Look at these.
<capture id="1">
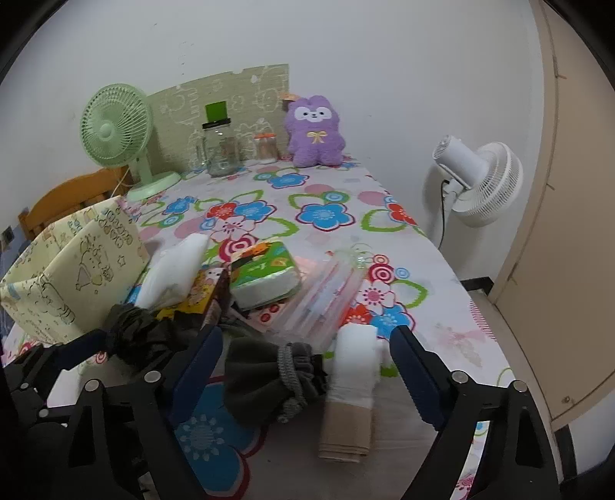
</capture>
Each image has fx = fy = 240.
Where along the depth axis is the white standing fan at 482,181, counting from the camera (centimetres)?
48.4
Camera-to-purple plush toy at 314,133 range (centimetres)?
48.9
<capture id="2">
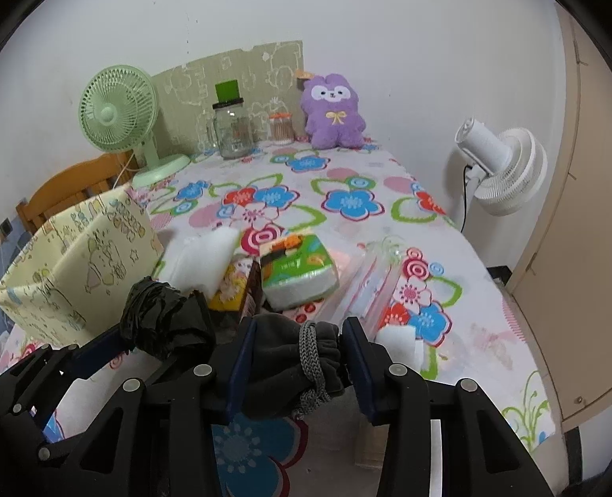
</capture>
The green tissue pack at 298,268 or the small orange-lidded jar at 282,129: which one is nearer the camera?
green tissue pack
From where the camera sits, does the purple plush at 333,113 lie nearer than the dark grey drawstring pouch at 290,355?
nope
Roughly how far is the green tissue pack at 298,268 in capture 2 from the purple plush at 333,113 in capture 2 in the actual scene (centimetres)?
43.8
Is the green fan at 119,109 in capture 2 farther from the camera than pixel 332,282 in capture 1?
yep
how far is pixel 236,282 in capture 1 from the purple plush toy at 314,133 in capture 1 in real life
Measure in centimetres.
45.1
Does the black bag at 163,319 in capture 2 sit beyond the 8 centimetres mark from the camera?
yep
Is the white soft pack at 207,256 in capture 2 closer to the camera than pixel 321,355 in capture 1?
nope
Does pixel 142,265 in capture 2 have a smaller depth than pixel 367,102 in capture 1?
yep
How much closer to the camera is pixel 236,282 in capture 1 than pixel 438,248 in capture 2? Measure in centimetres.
5.7
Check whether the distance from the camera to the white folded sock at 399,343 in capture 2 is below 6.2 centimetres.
nope
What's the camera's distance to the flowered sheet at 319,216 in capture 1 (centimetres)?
32.2
